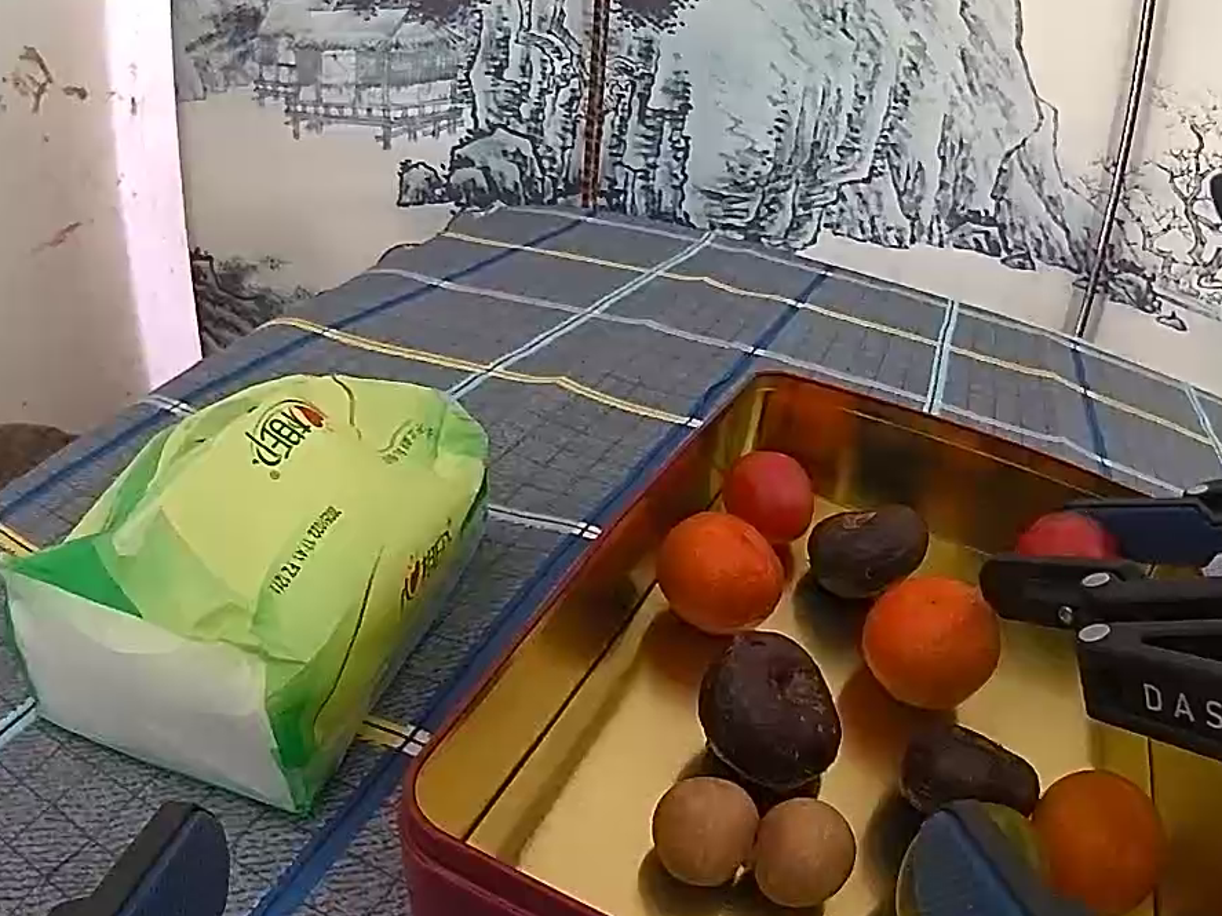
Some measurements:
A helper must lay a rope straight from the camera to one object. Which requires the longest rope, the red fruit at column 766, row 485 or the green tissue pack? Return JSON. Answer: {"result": "the red fruit"}
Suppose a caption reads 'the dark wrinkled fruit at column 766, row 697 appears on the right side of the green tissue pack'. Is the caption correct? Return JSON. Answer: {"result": "yes"}
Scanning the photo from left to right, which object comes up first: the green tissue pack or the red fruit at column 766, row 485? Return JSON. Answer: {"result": "the green tissue pack"}
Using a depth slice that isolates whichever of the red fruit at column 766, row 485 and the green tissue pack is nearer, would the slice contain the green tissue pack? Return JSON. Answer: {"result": "yes"}
